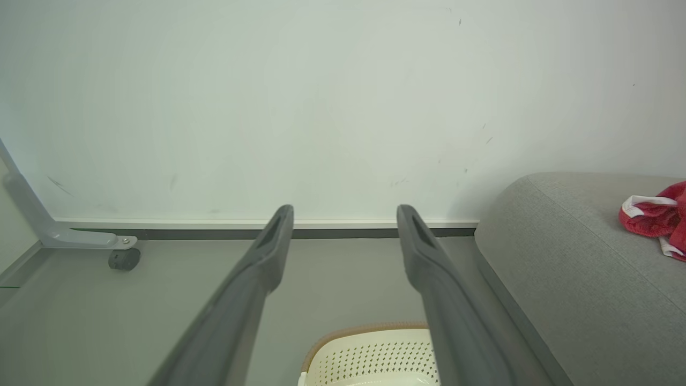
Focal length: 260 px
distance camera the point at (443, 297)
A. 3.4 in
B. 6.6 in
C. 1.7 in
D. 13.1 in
A

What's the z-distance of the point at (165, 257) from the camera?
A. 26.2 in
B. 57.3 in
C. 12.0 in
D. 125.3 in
A

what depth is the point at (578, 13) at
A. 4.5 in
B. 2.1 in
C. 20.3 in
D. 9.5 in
C

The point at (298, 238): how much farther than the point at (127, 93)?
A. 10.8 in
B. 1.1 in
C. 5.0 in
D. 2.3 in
A

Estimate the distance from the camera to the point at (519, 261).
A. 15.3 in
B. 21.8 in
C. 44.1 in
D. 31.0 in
B

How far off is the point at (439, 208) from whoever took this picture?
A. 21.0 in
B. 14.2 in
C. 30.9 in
C

